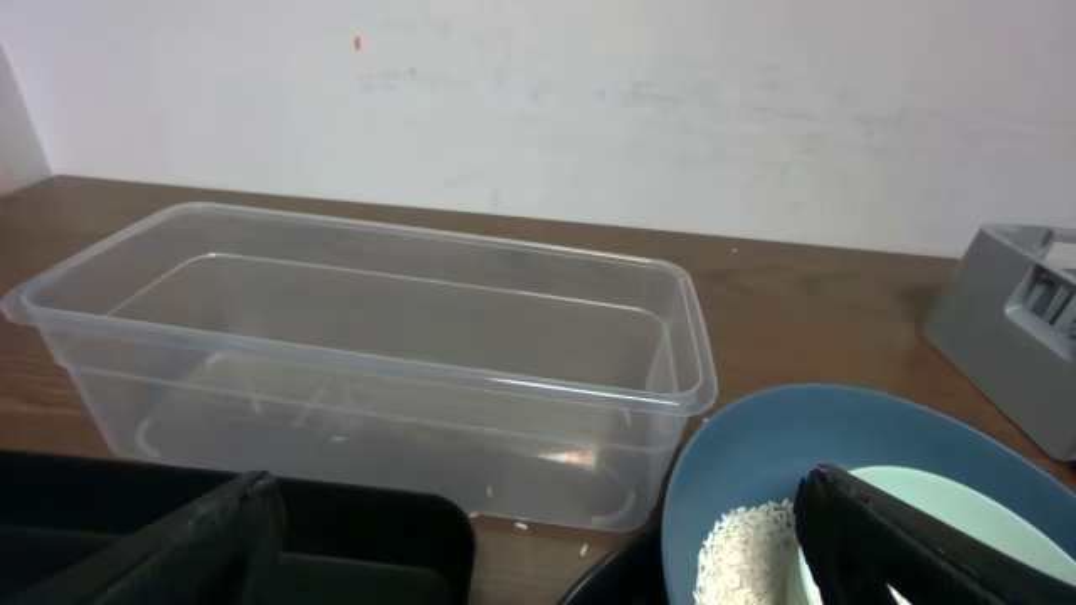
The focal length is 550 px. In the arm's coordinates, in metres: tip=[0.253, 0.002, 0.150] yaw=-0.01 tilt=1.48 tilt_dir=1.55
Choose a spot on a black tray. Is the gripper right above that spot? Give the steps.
Black tray: pixel (379, 543)
Going straight down, the gripper lands: below the image
Error right in the image: about -0.058 m
Error up in the image: about 0.088 m
Image right, in the arm's axes = (cos(yaw), sin(yaw)) = (cos(-0.01), sin(-0.01)) = (1.000, -0.010)
Image up, in the arm's axes = (-sin(yaw), cos(yaw)) = (0.010, 1.000)
Move = error right * image right + error up * image up = -0.058 * (1.000, -0.010) + 0.088 * (0.010, 1.000) = (-0.057, 0.089) m
New position = tip + move = (0.253, 0.002) + (-0.057, 0.089) = (0.196, 0.091) m
Distance to move = sqrt((-0.057)^2 + 0.089^2) = 0.106 m
Lined up (within 0.02 m)? 0.106 >= 0.02, so no
